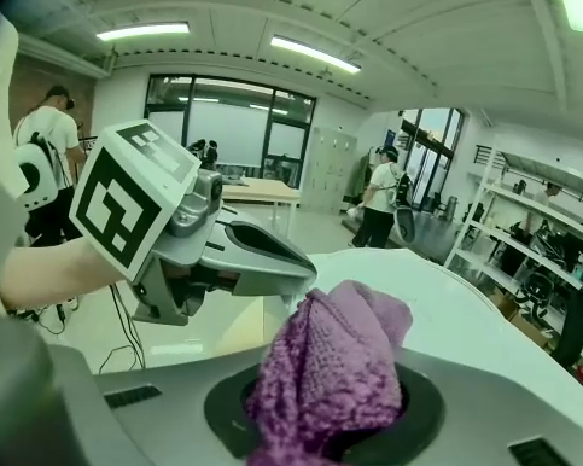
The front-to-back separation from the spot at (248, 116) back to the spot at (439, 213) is 2.3 m.
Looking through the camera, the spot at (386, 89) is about 2.7 m away.
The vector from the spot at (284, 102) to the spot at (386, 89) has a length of 2.1 m.
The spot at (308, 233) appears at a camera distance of 3.1 m.
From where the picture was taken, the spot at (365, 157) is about 4.1 m away.
